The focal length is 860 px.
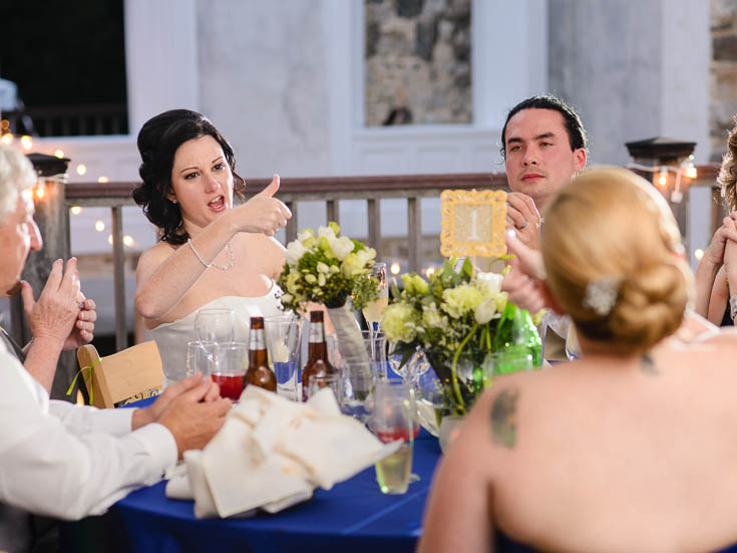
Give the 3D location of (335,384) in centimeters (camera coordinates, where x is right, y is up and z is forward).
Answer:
(-7, -22, 174)

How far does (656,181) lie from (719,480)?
9.61ft

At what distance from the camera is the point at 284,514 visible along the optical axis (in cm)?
141

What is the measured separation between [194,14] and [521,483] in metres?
6.27

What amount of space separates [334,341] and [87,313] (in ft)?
2.51

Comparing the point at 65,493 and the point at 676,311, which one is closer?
the point at 676,311

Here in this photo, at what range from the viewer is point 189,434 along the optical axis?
5.39 ft

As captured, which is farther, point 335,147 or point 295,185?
point 335,147

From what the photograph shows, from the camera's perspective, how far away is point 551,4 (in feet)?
27.4

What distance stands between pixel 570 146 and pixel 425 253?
4.86m

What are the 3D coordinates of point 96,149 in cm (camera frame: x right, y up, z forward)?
(-225, 105, 713)

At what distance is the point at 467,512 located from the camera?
109 cm

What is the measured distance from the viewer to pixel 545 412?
1084 millimetres

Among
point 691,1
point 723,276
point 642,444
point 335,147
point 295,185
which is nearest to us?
point 642,444

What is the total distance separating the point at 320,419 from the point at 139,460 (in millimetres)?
359

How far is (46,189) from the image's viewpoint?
3.51 meters

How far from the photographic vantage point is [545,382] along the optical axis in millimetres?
1111

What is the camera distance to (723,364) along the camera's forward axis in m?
1.17

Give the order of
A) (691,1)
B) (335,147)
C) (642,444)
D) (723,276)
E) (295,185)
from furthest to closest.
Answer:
(335,147) > (691,1) > (295,185) > (723,276) > (642,444)

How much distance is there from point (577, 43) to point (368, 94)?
203 centimetres

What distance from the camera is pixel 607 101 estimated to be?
7492 millimetres

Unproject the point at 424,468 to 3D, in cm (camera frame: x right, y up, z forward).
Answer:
(11, -36, 164)

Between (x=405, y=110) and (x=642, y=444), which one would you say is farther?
(x=405, y=110)
